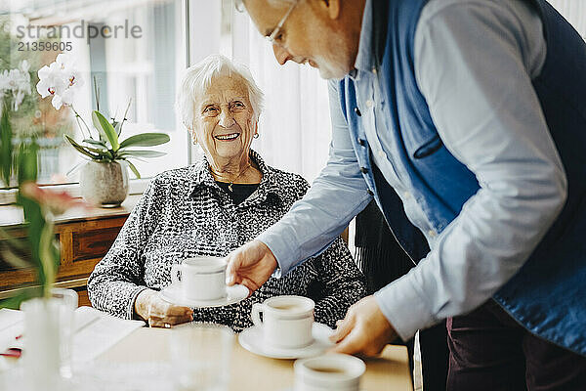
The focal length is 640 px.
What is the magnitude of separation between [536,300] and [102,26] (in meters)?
2.20

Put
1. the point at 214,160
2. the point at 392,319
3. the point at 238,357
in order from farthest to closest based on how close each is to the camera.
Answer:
the point at 214,160
the point at 238,357
the point at 392,319

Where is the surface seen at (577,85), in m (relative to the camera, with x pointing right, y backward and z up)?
(0.48, -1.08, 0.18)

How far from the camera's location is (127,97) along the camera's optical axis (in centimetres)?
281

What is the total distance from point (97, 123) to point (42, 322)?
1.54m

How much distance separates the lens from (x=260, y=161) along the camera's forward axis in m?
2.08

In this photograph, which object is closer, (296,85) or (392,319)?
(392,319)

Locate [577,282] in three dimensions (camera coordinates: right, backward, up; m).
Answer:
(0.47, -1.07, -0.15)

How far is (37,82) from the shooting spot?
249cm

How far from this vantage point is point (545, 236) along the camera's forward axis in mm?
1073

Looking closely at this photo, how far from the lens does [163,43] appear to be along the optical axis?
2906mm

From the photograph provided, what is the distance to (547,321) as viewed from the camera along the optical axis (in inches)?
43.4

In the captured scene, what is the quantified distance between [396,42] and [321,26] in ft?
0.42

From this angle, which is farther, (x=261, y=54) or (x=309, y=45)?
(x=261, y=54)

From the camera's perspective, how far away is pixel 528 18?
0.99 meters

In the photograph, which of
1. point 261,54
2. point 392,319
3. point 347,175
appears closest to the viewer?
point 392,319

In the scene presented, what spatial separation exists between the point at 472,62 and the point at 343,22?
276 mm

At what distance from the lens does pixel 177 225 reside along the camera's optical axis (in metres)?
1.89

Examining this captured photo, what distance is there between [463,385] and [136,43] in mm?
2070

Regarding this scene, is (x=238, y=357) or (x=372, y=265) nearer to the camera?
(x=238, y=357)

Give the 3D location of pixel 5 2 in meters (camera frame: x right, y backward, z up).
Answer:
(-1.07, -2.39, 0.72)

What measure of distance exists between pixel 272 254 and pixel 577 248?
2.00 ft

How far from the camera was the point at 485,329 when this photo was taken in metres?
1.34
